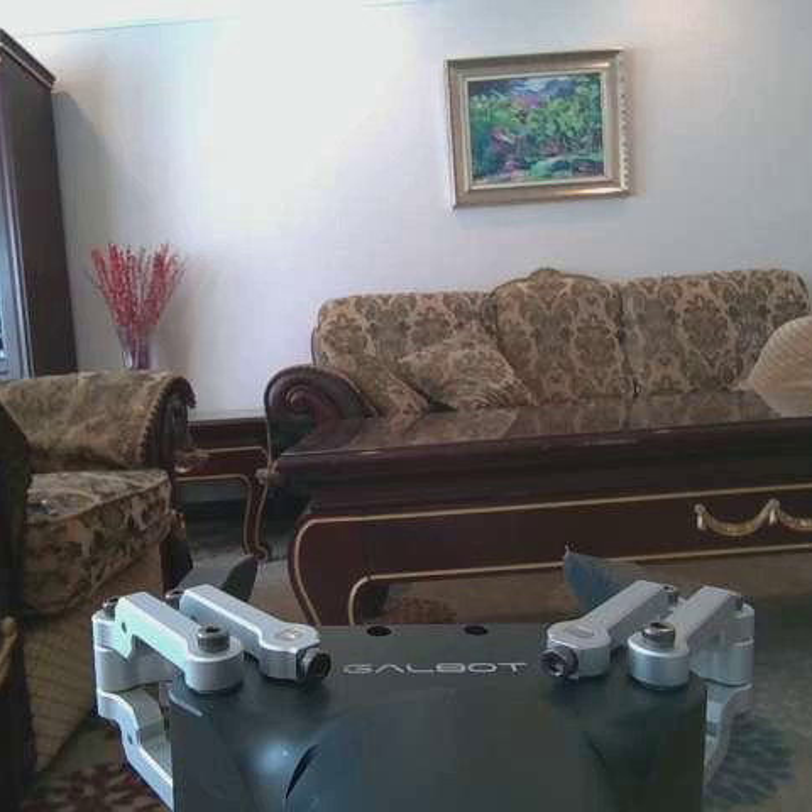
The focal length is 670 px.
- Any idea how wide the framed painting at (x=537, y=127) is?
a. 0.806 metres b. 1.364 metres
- a
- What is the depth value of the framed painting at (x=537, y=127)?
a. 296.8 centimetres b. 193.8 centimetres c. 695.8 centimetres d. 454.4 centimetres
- a
